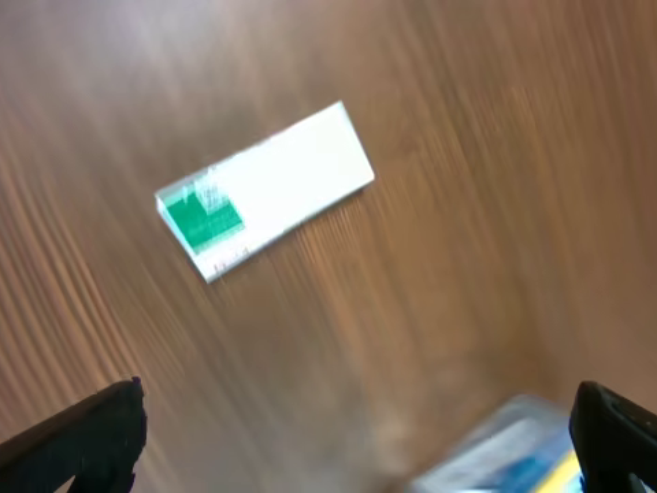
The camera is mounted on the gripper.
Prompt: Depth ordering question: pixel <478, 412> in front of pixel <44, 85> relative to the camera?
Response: Nope.

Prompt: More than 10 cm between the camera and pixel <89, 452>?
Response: Nope.

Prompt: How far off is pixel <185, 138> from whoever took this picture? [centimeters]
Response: I'd estimate 27.1 cm.

